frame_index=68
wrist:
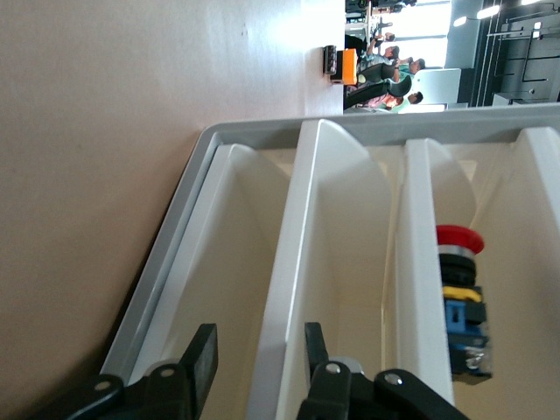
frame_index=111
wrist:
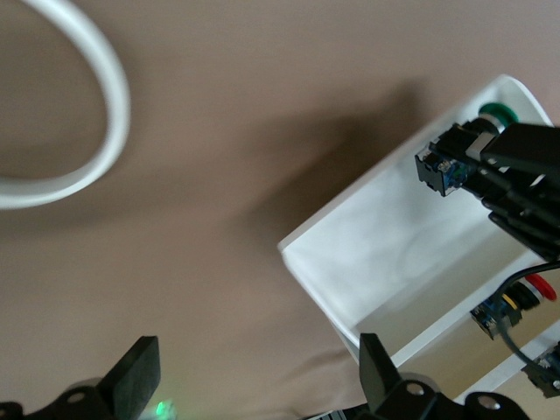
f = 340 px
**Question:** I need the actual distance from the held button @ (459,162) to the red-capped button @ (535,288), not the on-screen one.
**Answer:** Just about 18.1 cm.

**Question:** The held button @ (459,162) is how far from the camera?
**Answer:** I'd estimate 27.0 cm.

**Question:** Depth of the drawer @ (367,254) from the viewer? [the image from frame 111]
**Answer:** The depth is 37.4 cm.

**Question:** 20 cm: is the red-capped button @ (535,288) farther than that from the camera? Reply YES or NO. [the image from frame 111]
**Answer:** YES

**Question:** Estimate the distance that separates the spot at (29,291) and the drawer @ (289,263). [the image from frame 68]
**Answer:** Around 10.8 cm, point to point.

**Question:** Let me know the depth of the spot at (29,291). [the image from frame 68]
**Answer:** Roughly 12.7 cm from the viewpoint.

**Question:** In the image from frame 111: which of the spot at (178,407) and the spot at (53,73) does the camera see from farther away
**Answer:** The spot at (178,407) is farther.

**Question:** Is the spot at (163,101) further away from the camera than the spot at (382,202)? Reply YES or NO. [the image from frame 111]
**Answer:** NO

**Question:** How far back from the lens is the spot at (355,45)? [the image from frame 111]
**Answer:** About 31.7 cm.

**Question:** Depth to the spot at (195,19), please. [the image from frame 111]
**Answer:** Looks like 26.0 cm.

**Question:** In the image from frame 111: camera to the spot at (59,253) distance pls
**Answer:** The camera is 32.1 cm from the spot at (59,253).

